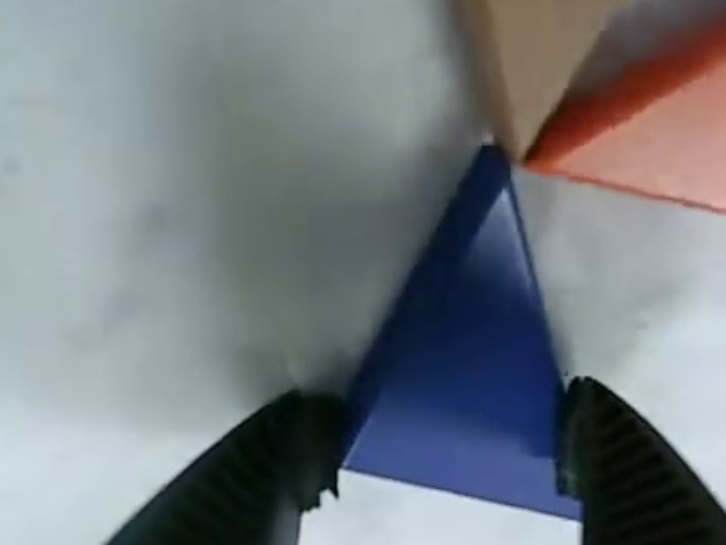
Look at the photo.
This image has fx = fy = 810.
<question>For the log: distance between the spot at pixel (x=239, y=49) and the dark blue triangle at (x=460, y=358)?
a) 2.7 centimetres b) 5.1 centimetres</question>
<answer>b</answer>
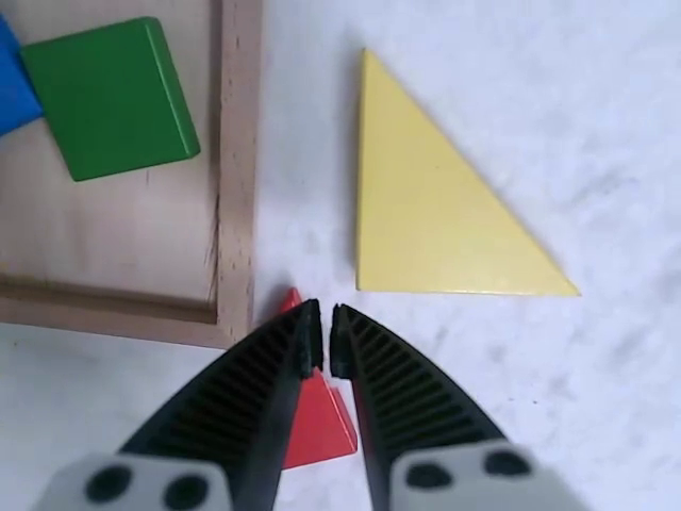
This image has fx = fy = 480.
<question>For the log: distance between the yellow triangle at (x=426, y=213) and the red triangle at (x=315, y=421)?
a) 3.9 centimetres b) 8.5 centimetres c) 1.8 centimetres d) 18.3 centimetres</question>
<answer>b</answer>
